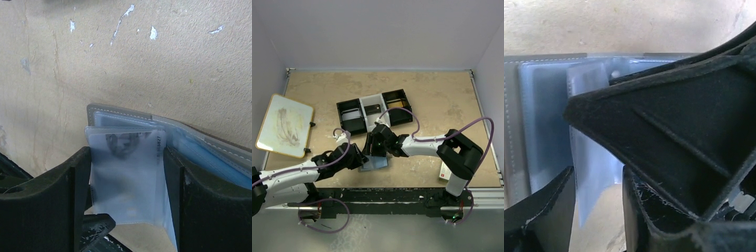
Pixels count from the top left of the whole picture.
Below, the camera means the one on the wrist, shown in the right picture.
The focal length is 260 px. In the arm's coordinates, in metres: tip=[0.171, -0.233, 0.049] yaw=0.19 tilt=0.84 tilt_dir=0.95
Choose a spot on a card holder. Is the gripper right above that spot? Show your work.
Card holder: at (510, 138)
Going straight down, the gripper lands at: (566, 151)
Gap right in the image ≈ -0.035 m
Gap up in the image ≈ 0.017 m
Image right, in the arm's axes = (cos(yaw), sin(yaw)) = (cos(0.19), sin(0.19)) = (0.982, 0.189)
Image up, in the arm's axes = (-sin(yaw), cos(yaw)) = (-0.189, 0.982)
Move = gap right * image right + gap up * image up = -0.035 * (0.982, 0.189) + 0.017 * (-0.189, 0.982) = (-0.038, 0.010) m
New position = tip + move = (0.171, -0.233) + (-0.038, 0.010) = (0.133, -0.223) m
Distance to move = sqrt((-0.038)^2 + 0.010^2) = 0.039 m
Lined up (within 0.02 m)? 0.039 >= 0.02, so no
